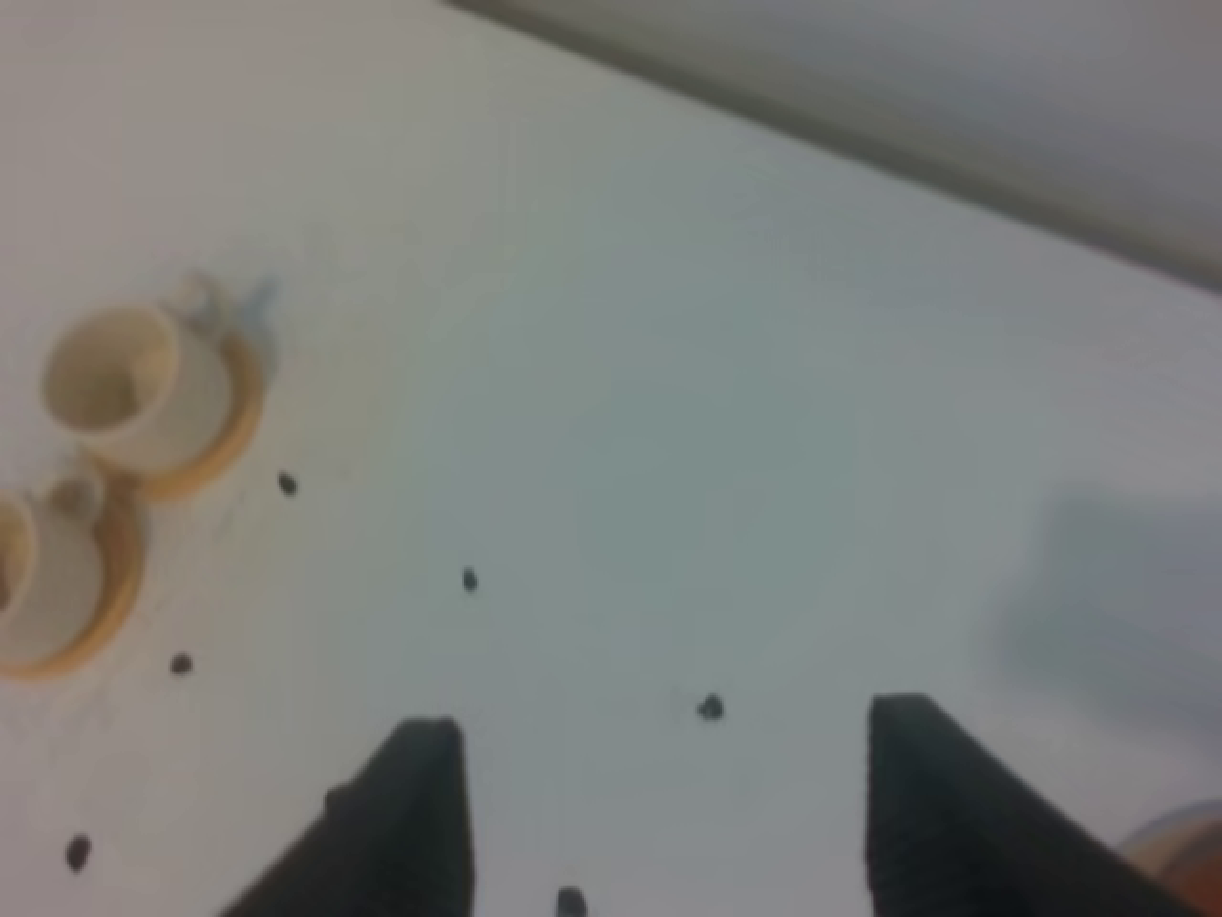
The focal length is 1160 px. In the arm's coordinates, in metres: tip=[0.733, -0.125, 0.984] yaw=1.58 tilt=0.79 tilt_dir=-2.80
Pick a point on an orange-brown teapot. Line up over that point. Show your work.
Orange-brown teapot: pixel (1188, 845)
Where the gripper would land: (857, 831)
Gap right in the picture ≈ 0.090 m
Gap up in the picture ≈ -0.005 m
Picture right, in the arm's axes = (cos(yaw), sin(yaw)) = (cos(1.58), sin(1.58)) = (-0.009, 1.000)
Picture up, in the arm's axes = (-sin(yaw), cos(yaw)) = (-1.000, -0.009)
Move = gap right * picture right + gap up * picture up = 0.090 * (-0.009, 1.000) + (-0.005) * (-1.000, -0.009) = (0.004, 0.090) m
New position = tip + move = (0.733, -0.125) + (0.004, 0.090) = (0.737, -0.035) m
Length of the move = sqrt(0.004^2 + 0.090^2) = 0.090 m
Lined up to begin with (within 0.02 m)? 0.090 >= 0.02, so no
